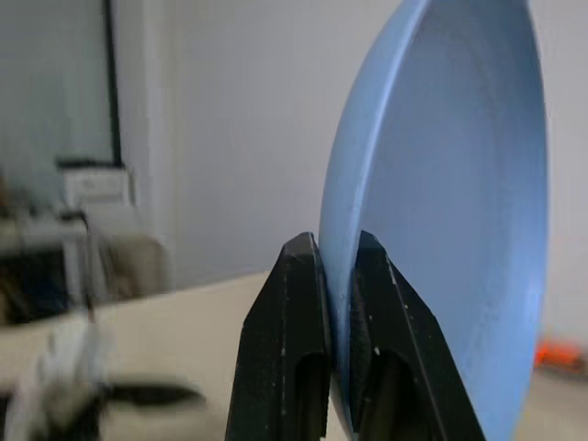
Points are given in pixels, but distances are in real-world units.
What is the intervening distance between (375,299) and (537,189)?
0.17 metres

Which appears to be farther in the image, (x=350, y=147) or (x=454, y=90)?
(x=454, y=90)

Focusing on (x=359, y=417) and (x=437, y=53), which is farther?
(x=437, y=53)

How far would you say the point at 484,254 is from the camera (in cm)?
18.7

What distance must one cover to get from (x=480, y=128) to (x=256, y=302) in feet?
0.48

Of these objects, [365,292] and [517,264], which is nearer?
[365,292]

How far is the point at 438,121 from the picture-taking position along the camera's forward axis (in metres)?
0.14

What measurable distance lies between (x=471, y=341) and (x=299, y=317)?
149mm

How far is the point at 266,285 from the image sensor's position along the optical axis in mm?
69

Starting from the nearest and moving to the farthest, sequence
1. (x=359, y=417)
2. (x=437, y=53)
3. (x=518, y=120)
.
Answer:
(x=359, y=417) < (x=437, y=53) < (x=518, y=120)

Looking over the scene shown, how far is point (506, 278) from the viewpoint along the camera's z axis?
190mm

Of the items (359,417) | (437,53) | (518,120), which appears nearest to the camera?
(359,417)

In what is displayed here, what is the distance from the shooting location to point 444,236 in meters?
0.16

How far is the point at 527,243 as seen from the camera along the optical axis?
0.622 feet

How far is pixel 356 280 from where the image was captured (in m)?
0.07

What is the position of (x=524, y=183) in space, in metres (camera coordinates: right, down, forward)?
(0.121, -0.019, 0.185)

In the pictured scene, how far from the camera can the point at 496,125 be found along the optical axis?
17.0cm

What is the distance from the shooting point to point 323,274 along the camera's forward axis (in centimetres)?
7.1

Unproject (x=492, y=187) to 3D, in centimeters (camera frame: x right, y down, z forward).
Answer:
(10.2, -1.6, 18.1)

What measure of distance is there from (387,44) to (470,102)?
95 millimetres

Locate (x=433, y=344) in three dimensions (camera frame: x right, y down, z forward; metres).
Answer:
(0.024, 0.021, 0.061)

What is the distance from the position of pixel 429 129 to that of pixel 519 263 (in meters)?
0.10
